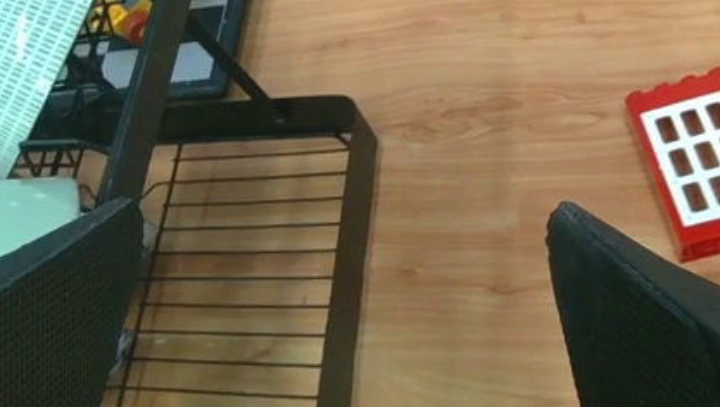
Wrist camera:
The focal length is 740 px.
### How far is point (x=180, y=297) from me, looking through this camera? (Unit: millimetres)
about 515 millimetres

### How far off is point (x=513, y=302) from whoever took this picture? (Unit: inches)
about 17.5 inches

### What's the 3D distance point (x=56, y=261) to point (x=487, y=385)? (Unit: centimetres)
about 35.2 centimetres

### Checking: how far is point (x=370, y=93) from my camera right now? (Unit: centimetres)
about 53.8 centimetres

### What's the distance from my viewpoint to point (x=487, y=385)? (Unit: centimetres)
about 43.1 centimetres

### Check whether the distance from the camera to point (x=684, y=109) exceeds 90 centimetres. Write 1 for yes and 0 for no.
0

